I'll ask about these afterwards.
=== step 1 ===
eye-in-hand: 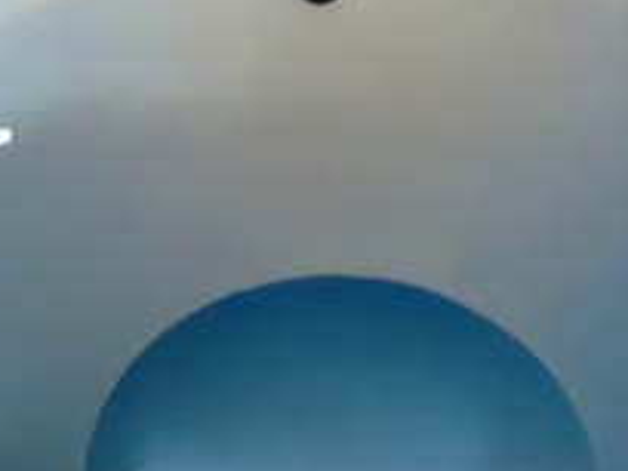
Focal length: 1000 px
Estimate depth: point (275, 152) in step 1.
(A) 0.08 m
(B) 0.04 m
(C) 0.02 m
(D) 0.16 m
(A)
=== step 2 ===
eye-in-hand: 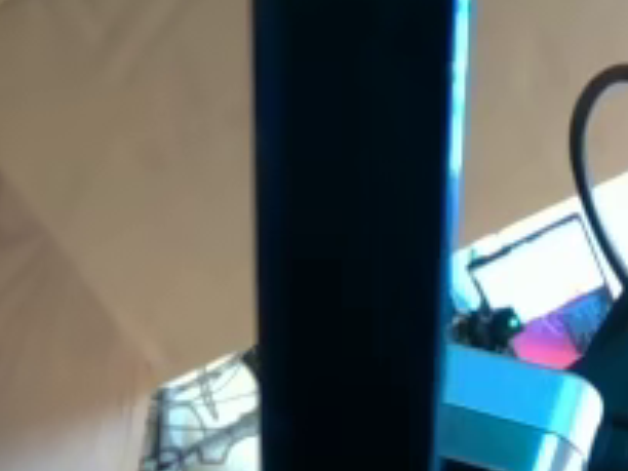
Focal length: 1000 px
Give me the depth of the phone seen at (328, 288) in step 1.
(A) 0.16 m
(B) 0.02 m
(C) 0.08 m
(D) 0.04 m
(C)
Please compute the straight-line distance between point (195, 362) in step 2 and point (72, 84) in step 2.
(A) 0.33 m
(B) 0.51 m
(A)
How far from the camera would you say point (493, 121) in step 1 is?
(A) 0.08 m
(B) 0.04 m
(A)
